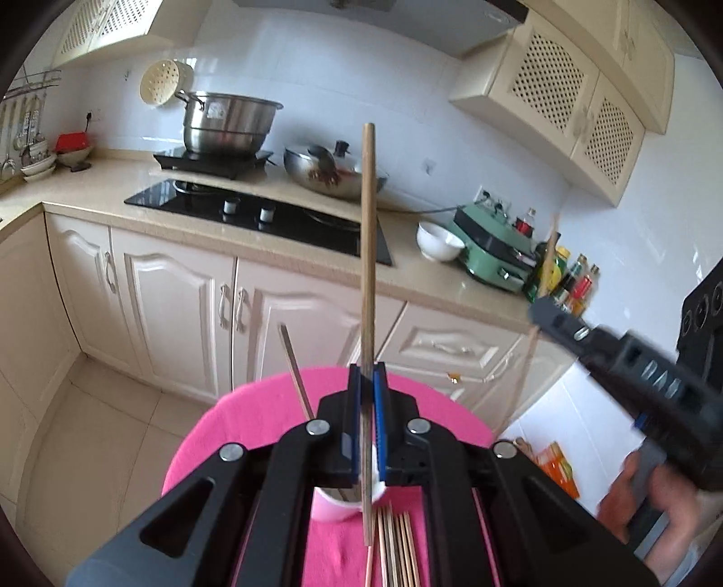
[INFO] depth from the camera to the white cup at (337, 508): 21.1 cm
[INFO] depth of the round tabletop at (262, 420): 35.0 cm
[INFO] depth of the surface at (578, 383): 83.8 cm
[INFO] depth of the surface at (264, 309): 65.7 cm
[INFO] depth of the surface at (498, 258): 75.7 cm
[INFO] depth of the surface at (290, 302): 64.8 cm
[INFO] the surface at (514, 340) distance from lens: 76.6 cm
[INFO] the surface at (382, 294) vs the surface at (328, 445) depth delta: 56.3 cm
